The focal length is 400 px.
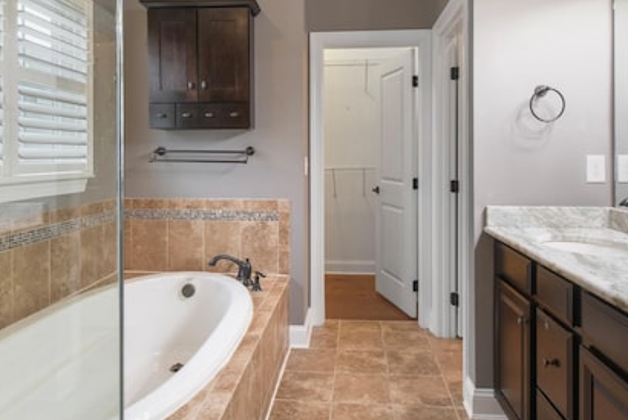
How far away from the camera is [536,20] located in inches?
67.4

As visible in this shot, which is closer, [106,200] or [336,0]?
[106,200]

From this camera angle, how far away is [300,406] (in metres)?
2.06

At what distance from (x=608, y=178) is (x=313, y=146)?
5.52 ft

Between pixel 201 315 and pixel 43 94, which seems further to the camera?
pixel 201 315

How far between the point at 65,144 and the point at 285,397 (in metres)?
1.57

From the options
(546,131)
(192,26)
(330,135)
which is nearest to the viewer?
(546,131)

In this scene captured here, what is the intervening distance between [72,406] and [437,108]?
236 centimetres

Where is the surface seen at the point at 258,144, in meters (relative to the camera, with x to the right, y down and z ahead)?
(-0.36, -0.43, 2.51)

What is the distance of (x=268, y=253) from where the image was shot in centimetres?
257

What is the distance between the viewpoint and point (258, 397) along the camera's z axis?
1768 millimetres

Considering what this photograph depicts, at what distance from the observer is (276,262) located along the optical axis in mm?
2568

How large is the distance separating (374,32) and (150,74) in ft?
4.99

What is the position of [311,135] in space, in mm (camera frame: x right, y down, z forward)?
(-15, -532, 2732)

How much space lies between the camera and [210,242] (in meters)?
2.57

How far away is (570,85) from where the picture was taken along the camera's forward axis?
5.71ft

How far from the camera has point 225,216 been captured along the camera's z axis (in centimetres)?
256

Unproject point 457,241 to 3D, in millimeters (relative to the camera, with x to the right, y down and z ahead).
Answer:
(950, 192, 2654)

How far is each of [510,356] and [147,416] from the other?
1389mm

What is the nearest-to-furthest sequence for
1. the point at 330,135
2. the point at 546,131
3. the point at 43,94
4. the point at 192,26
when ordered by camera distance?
the point at 43,94
the point at 546,131
the point at 192,26
the point at 330,135

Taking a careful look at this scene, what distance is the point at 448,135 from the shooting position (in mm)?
2541

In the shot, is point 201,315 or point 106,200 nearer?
point 106,200

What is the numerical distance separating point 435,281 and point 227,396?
1.80 m
